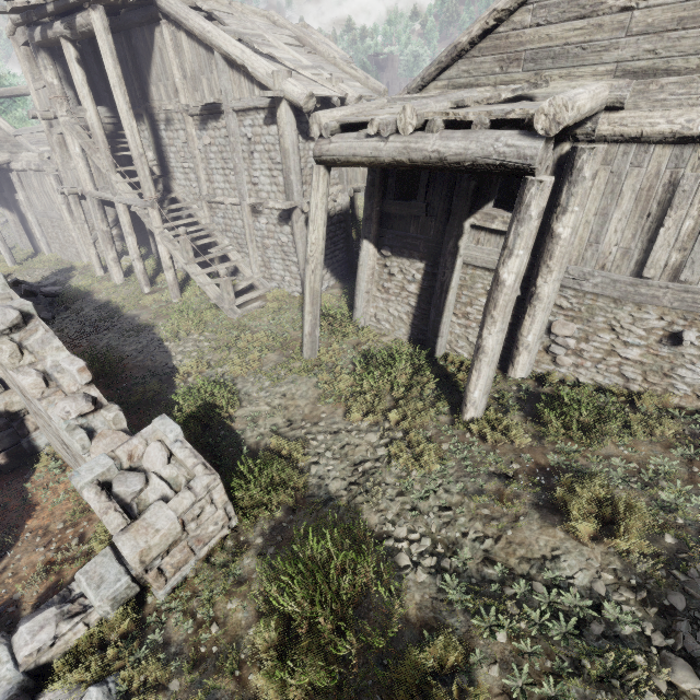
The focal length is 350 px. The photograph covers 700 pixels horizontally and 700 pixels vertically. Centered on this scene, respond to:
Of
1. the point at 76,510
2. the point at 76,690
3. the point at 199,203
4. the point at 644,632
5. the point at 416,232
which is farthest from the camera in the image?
the point at 199,203

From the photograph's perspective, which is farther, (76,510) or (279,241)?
(279,241)

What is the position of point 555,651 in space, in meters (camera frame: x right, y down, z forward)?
(2.03, 2.99, 3.47)

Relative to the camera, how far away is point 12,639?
164 inches

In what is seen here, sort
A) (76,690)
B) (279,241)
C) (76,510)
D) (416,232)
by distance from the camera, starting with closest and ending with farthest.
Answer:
(76,690), (76,510), (416,232), (279,241)

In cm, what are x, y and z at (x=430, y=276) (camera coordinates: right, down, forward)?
(204, -187, 887)

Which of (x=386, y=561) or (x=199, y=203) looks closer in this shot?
(x=386, y=561)

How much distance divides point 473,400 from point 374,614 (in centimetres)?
392

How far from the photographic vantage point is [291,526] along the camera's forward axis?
17.9ft

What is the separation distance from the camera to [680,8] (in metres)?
4.90

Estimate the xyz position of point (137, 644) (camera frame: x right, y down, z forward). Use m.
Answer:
(-2.60, 3.60, 4.27)

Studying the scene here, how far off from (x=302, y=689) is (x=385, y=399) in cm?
523

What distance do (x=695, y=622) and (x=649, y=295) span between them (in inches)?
190

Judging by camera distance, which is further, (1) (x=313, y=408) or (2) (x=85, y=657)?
(1) (x=313, y=408)

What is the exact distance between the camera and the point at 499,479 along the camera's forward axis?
5543 millimetres

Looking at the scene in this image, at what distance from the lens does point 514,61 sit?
6414 mm

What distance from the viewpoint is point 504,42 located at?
6383mm

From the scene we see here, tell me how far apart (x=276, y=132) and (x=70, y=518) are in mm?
11137

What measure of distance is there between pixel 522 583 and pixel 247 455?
17.0 ft

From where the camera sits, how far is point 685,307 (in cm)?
584

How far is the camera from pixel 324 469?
21.1 feet

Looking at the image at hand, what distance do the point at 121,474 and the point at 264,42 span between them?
14118mm

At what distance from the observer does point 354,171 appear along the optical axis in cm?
1391
